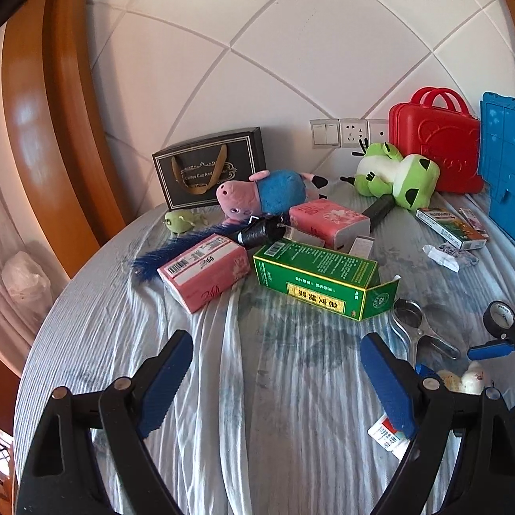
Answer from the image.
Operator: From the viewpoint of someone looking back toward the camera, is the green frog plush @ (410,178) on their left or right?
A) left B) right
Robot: A)
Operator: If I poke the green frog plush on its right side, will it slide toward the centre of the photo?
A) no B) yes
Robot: B)
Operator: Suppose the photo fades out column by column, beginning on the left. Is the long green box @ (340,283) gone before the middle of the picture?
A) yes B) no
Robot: B)
